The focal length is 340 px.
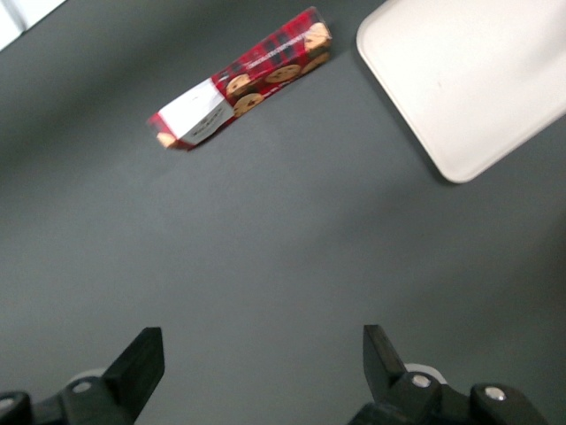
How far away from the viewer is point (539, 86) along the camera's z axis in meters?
0.473

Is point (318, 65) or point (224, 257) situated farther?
point (224, 257)

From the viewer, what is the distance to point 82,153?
49.0 cm

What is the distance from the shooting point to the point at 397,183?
49.8 centimetres

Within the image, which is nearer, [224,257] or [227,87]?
[227,87]

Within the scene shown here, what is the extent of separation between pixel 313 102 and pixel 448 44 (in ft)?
0.649

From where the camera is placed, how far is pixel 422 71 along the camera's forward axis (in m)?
0.469

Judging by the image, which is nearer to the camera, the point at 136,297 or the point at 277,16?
the point at 277,16

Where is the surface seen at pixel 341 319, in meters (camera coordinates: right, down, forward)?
(0.088, 0.159, 0.535)

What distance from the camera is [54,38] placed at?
462 millimetres

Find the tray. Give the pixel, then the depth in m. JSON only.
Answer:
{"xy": [469, 80], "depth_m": 0.471}

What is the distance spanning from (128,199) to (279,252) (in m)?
0.235

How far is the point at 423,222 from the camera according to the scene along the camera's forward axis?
50.8 centimetres

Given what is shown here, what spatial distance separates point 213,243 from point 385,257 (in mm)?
259

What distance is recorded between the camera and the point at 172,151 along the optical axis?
1.609ft

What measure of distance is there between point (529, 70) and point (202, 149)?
0.466 m

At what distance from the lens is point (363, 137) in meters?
0.487

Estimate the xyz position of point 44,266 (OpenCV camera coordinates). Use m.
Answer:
(-0.368, 0.075, 0.520)

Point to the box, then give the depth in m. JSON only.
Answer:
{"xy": [243, 79], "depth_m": 0.395}
